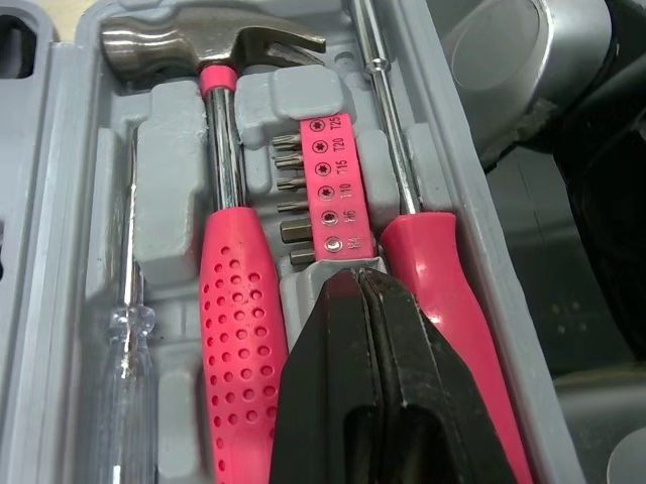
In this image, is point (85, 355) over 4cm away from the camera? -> yep
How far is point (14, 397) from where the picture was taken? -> Estimated at 9.1cm.
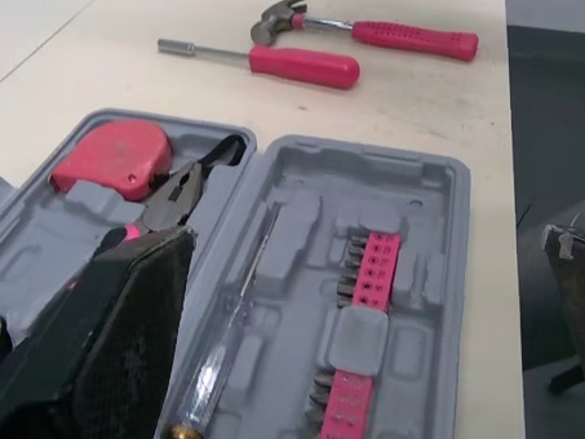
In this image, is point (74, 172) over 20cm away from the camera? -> yep
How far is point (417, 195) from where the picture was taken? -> Estimated at 28.6cm.
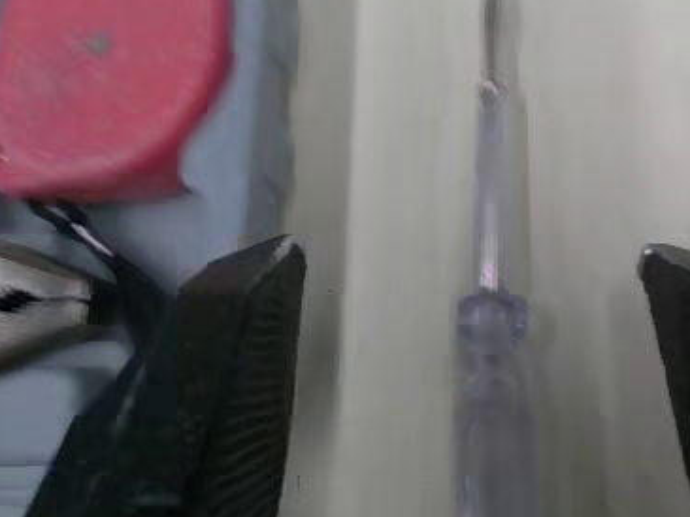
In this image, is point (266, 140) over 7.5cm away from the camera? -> yep
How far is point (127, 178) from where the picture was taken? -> Estimated at 14.1cm.
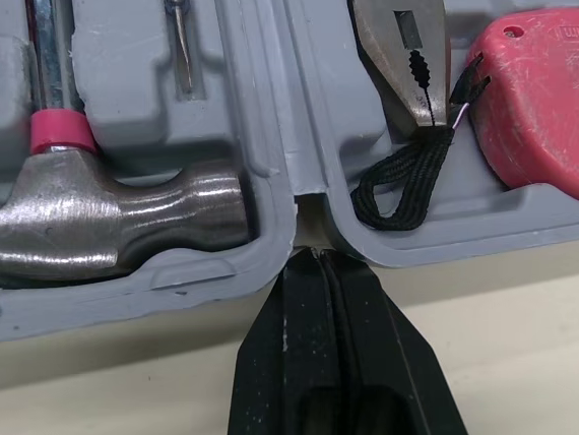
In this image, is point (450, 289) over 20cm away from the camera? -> nope
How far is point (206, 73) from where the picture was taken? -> Estimated at 9.7cm.
